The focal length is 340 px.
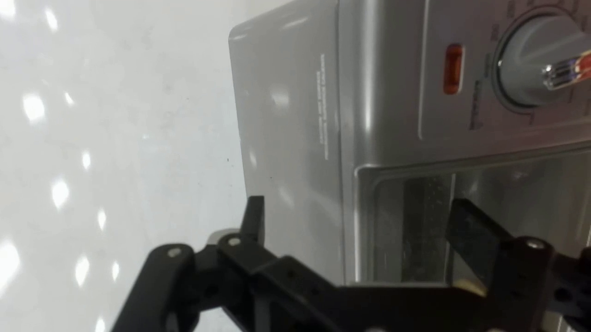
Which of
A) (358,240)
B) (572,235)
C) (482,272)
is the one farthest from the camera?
(572,235)

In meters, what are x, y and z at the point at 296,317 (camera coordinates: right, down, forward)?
(0.000, 0.036, 0.082)

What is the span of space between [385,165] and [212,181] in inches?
11.18

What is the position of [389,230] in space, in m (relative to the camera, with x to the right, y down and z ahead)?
(0.049, 0.032, 0.174)

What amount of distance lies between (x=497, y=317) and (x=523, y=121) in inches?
4.69

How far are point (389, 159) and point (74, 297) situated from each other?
15.80 inches

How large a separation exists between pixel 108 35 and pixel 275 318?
35.4cm

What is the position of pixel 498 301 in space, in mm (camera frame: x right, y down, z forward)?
(48, 32, 79)

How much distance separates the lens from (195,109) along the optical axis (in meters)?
0.381

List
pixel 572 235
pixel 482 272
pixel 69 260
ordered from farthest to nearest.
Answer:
1. pixel 69 260
2. pixel 572 235
3. pixel 482 272

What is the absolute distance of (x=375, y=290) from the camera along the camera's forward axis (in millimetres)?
94

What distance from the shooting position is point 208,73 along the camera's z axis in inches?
14.86

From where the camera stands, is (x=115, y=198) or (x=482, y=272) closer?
(x=482, y=272)

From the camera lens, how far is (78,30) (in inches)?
13.27

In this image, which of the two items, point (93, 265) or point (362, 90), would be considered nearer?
point (362, 90)

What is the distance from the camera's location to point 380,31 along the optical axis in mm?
134

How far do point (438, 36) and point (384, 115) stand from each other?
0.038 m

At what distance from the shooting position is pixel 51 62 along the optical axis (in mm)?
336

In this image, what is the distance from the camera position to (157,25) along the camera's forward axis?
1.165ft

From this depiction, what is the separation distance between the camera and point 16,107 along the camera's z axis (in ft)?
1.100

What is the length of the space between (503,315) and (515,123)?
0.375 ft

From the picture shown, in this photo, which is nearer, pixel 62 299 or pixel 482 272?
pixel 482 272

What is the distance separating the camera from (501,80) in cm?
14.9
